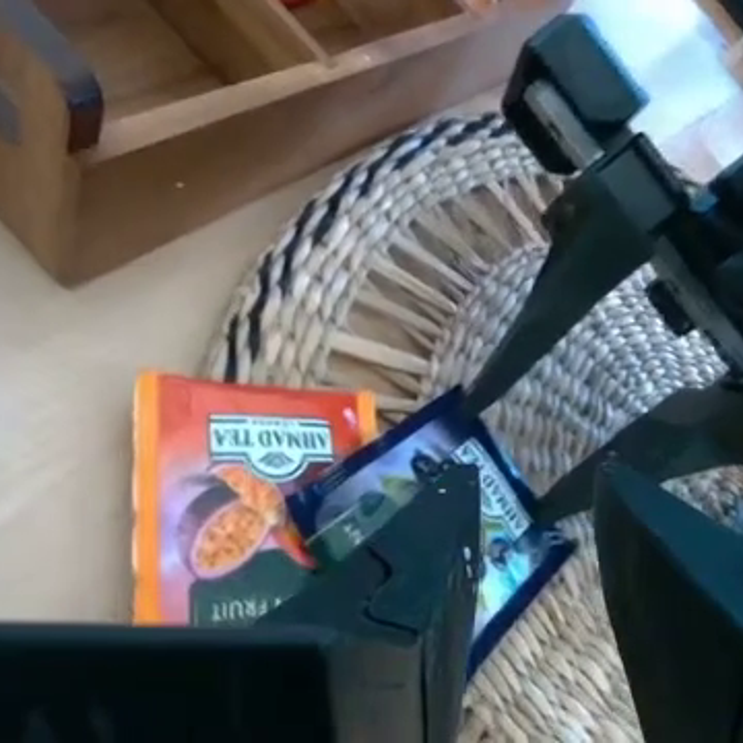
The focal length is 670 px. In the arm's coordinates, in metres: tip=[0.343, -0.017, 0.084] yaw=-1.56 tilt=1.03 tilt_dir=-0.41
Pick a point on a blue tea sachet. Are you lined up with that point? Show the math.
Blue tea sachet: at (508, 562)
Going straight down, the gripper lands at: (308, 598)
Error right in the picture ≈ 0.058 m
Error up in the picture ≈ 0.016 m
Picture right, in the arm's axes = (cos(yaw), sin(yaw)) = (cos(-1.56), sin(-1.56)) = (0.011, -1.000)
Picture up, in the arm's axes = (-sin(yaw), cos(yaw)) = (1.000, 0.011)
Move = error right × picture right + error up × picture up = 0.058 × (0.011, -1.000) + 0.016 × (1.000, 0.011) = (0.017, -0.058) m
Goal = tip + move = (0.343, -0.017) + (0.017, -0.058) = (0.360, -0.075) m
Distance to move = √(0.017² + (-0.058)²) = 0.060 m
Lined up (within 0.02 m)? 0.060 ≥ 0.02, so no
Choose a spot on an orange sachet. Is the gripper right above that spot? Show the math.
Orange sachet: at (221, 496)
Going straight down, the gripper lands at: (308, 598)
Error right in the picture ≈ -0.028 m
Error up in the picture ≈ 0.019 m
Picture right, in the arm's axes = (cos(yaw), sin(yaw)) = (cos(-1.56), sin(-1.56)) = (0.011, -1.000)
Picture up, in the arm's axes = (-sin(yaw), cos(yaw)) = (1.000, 0.011)
Move = error right × picture right + error up × picture up = -0.028 × (0.011, -1.000) + 0.019 × (1.000, 0.011) = (0.019, 0.028) m
Goal = tip + move = (0.343, -0.017) + (0.019, 0.028) = (0.362, 0.011) m
Distance to move = √(0.019² + 0.028²) = 0.034 m
Lined up (within 0.02 m)? 0.034 ≥ 0.02, so no
